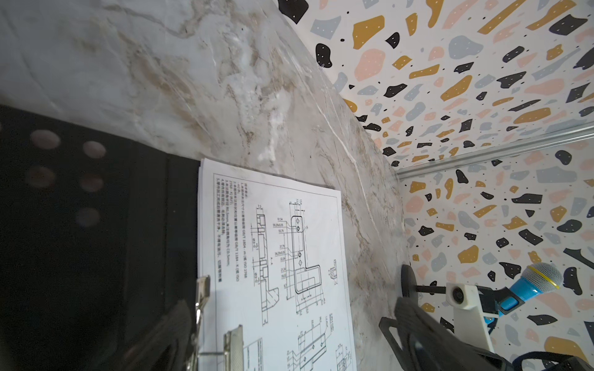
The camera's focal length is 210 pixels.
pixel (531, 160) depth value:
59 cm
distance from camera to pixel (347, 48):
35 cm
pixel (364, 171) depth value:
43 cm
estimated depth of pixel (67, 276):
8 cm
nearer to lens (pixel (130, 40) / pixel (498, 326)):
pixel (130, 40)
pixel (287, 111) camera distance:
24 cm
